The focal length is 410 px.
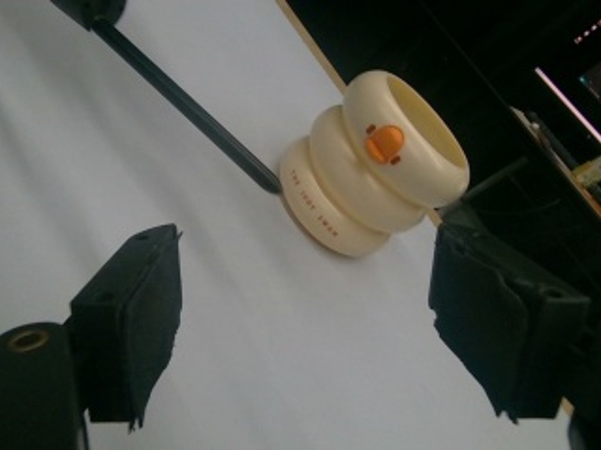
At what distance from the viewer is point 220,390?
17.7 cm

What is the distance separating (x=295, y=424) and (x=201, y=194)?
13.4 centimetres

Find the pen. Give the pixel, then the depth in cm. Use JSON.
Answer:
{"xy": [184, 104], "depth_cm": 16.0}

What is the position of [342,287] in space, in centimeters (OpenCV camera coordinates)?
(2.8, 4.3, 28.3)

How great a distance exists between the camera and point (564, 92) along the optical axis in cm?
151.1

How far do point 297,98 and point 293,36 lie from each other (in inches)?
5.90

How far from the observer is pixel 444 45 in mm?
1142

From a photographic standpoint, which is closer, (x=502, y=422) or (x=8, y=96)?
(x=8, y=96)

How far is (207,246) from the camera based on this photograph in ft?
0.71

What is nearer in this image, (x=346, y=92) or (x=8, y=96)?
(x=8, y=96)

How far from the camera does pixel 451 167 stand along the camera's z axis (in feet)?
0.82

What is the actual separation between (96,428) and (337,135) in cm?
20.0

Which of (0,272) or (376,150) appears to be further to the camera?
(376,150)

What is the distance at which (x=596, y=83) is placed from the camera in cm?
145.6

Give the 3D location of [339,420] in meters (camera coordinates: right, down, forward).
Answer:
(0.020, 0.103, 0.215)

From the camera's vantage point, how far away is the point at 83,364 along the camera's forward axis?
0.06 meters

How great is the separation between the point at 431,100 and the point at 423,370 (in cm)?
196.3

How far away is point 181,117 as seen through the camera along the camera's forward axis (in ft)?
0.87

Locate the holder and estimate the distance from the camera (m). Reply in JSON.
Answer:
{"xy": [372, 169], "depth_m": 0.248}
